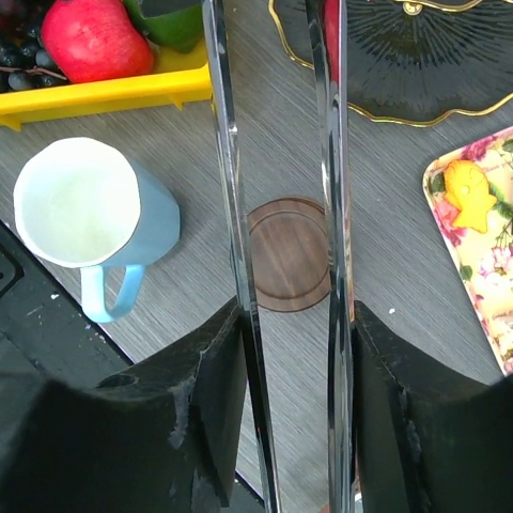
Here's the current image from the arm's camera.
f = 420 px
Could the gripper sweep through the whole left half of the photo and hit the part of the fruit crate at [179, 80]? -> Yes
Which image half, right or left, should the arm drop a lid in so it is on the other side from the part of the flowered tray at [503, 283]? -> Left
